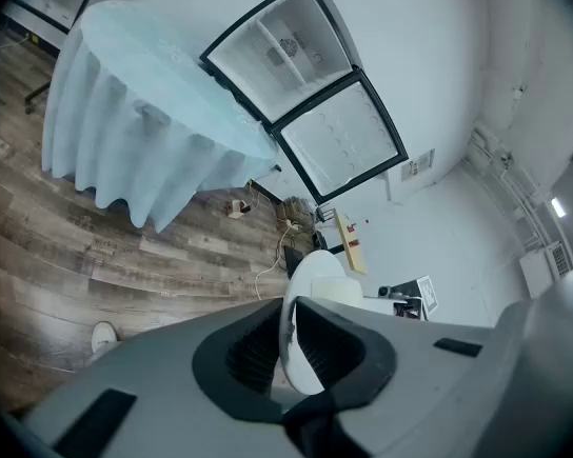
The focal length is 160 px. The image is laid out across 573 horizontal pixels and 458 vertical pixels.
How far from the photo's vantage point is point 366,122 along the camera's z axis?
47.2 centimetres

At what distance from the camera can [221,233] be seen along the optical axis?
1080 mm

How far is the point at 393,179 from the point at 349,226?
112.9 cm

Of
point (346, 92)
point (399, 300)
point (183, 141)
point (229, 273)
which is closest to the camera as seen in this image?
point (399, 300)

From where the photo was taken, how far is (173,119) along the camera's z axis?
0.21 metres

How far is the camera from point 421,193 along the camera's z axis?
6.690 feet

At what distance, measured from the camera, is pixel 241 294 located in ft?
3.33

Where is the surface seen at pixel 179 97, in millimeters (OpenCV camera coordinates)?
(-229, -271, 234)

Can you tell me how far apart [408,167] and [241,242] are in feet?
6.69

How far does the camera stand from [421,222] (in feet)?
6.36

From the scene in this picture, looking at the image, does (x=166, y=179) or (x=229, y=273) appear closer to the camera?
(x=166, y=179)

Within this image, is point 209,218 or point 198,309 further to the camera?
point 209,218

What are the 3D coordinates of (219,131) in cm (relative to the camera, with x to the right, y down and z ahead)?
(-16.0, -22.8, 32.0)

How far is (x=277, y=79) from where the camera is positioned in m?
0.55

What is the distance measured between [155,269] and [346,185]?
94.4cm

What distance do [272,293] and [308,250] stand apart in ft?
3.12

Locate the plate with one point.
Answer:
[312,295]

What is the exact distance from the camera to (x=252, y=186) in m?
1.63

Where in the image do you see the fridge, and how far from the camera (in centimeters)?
[307, 88], 50.4 centimeters
